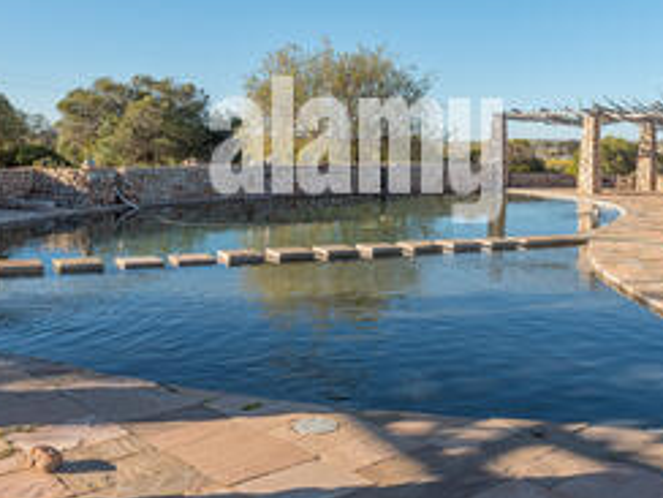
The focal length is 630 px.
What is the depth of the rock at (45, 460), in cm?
333.2
